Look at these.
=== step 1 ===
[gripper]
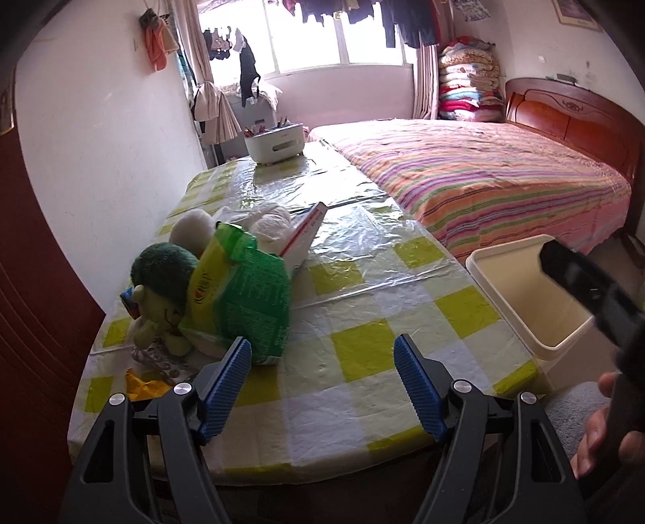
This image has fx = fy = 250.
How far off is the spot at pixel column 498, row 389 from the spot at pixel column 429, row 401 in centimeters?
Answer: Roughly 14.3 centimeters in a straight line.
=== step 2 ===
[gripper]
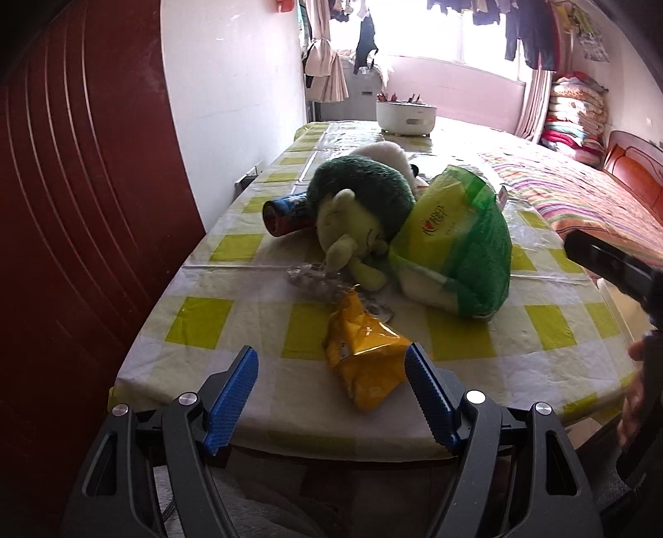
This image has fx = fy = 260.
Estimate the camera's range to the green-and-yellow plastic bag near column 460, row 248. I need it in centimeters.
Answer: The depth is 18.1 centimeters.
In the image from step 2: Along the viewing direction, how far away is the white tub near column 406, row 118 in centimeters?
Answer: Estimated at 66.9 centimeters.
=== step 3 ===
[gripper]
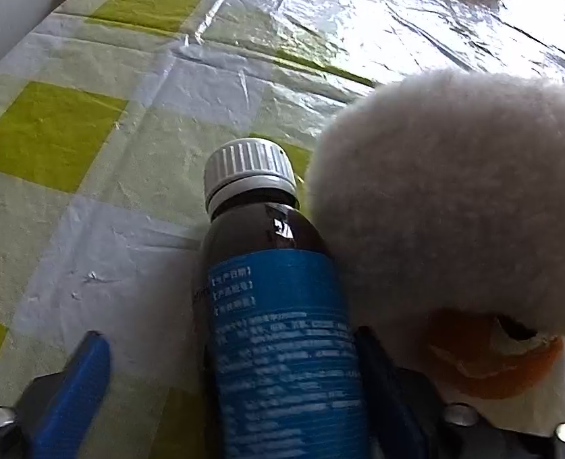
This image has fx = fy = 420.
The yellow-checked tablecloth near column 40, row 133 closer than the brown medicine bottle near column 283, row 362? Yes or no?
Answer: No.
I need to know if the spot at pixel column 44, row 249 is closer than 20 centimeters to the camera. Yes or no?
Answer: Yes.
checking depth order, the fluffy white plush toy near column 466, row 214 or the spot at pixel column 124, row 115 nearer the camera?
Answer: The closer one is the fluffy white plush toy near column 466, row 214.
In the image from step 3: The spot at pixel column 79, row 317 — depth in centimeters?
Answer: Maybe 11.9 centimeters.
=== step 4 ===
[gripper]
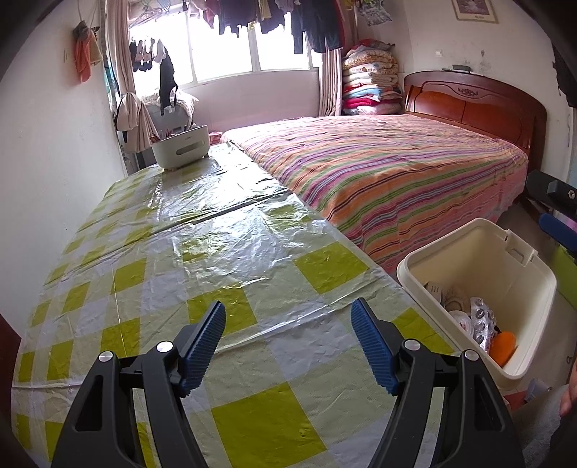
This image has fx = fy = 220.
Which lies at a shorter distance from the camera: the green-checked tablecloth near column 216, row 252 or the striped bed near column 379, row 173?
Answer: Should be the green-checked tablecloth.
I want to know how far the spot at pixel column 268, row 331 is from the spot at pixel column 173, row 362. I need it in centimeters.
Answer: It comes to 10.1 centimeters.
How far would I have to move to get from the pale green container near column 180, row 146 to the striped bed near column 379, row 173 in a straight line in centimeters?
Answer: ~60.3 centimeters
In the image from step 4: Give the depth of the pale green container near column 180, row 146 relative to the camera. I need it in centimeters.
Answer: It's roughly 61.3 centimeters from the lens.
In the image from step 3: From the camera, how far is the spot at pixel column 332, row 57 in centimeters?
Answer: I'd say 22.5 centimeters.
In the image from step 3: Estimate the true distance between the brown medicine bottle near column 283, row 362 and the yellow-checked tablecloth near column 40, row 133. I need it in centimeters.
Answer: That's roughly 13.8 centimeters.
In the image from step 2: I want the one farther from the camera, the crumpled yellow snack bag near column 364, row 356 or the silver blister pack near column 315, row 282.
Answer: I think the silver blister pack.
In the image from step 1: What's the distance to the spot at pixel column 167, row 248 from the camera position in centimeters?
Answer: Approximately 23.2 centimeters.
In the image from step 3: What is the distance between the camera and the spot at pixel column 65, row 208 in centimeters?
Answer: Maybe 13.7 centimeters.
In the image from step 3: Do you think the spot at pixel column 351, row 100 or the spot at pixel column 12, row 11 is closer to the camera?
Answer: That's the spot at pixel column 351, row 100.
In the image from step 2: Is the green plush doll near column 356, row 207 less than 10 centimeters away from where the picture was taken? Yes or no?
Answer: No.
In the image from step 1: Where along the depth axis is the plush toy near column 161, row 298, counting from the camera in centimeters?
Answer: The plush toy near column 161, row 298 sits about 21.8 centimeters away.
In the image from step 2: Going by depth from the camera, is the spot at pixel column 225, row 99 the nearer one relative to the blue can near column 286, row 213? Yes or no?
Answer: No.
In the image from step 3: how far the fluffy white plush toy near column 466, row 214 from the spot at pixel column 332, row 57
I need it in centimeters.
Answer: ~16.5 centimeters
